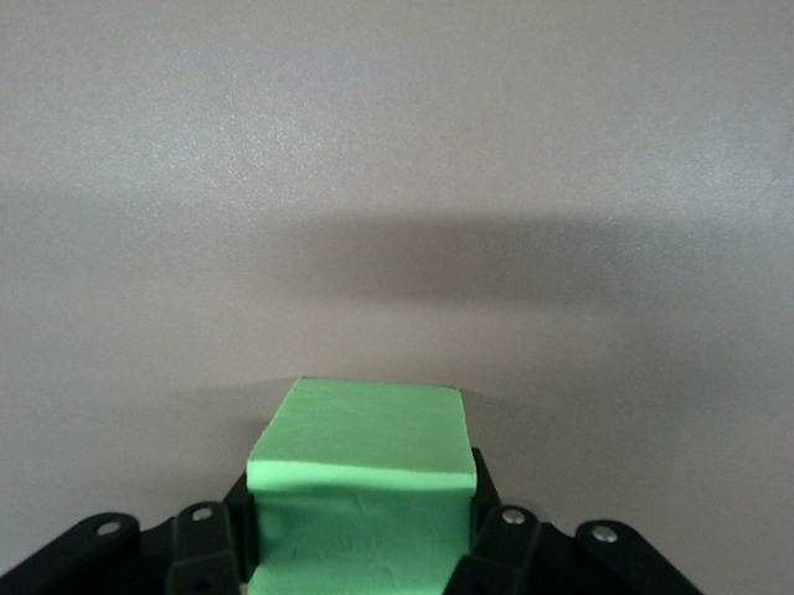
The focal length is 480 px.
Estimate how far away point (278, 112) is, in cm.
16.1
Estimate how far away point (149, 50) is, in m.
0.156
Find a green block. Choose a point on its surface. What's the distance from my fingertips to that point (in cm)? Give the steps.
Where the fingertips would meet: pixel (370, 484), depth ≈ 16.4 cm
Green block: pixel (362, 477), depth ≈ 11.7 cm
Forward = object depth − fingertip depth = 11.7 − 16.4 = -4.7 cm
Right of the fingertips ≈ 0.1 cm
Down from the fingertips ≈ -2.0 cm
Total distance = √(forward² + right² + down²) = √((-4.7)² + 0.1² + (-2.0)²) = 5.1 cm
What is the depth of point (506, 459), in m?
0.186
